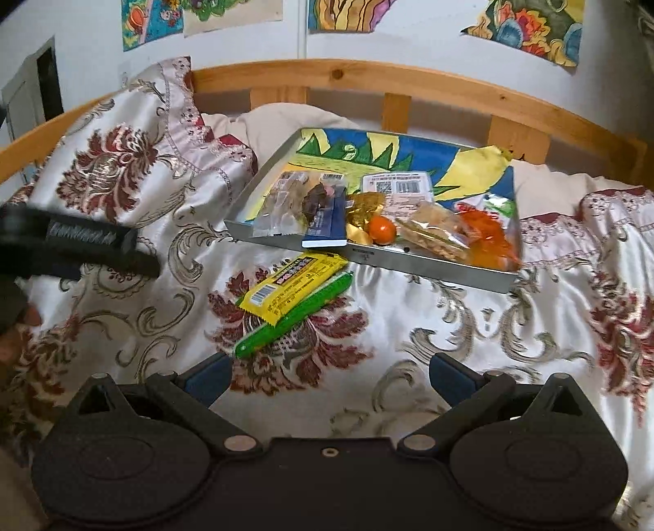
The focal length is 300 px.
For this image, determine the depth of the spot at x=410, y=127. 0.487 m
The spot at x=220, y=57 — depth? 0.516 m
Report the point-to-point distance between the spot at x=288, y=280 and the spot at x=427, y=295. 0.142 m
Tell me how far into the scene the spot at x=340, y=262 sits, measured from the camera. 0.320 m
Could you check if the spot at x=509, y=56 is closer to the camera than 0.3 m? No
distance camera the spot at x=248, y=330 0.279 m
